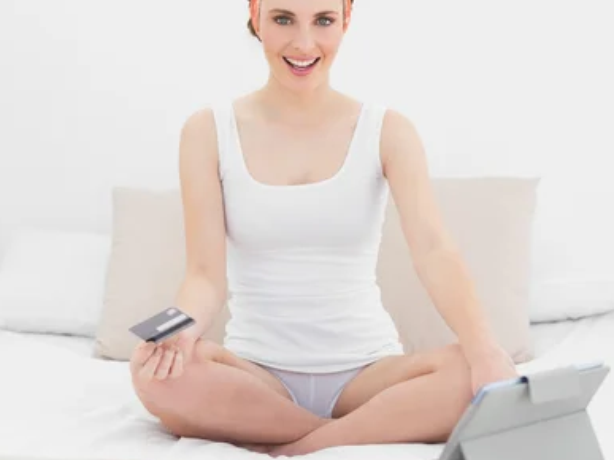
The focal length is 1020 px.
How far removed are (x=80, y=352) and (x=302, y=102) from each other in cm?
81

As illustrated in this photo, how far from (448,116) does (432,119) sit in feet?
0.15

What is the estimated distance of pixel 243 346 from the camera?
1.81 m

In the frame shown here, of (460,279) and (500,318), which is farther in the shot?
(500,318)

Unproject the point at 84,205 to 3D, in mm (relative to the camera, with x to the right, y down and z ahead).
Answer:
(-614, -68, 2840)

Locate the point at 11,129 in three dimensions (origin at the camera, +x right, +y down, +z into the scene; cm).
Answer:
(-81, -28, 283)

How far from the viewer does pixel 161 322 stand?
149 centimetres

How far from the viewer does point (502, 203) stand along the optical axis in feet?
7.74

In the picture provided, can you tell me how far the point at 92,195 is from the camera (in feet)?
9.32

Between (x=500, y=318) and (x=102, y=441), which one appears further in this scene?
(x=500, y=318)

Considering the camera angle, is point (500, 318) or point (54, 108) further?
point (54, 108)

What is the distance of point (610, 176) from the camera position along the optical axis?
111 inches

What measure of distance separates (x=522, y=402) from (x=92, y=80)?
1.86m

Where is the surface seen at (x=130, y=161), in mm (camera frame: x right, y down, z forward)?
(-486, -190, 2831)

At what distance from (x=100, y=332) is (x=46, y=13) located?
3.30 feet

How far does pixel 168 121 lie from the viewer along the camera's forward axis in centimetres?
283

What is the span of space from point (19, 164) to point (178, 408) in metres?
1.45

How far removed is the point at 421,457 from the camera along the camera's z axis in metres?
1.55

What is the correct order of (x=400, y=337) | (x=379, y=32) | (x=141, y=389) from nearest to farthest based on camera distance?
(x=141, y=389)
(x=400, y=337)
(x=379, y=32)

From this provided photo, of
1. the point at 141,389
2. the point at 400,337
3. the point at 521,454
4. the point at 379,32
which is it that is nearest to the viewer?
the point at 521,454

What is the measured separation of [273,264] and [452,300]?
1.09 feet

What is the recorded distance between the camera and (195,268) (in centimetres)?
183

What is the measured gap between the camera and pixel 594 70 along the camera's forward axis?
2811mm
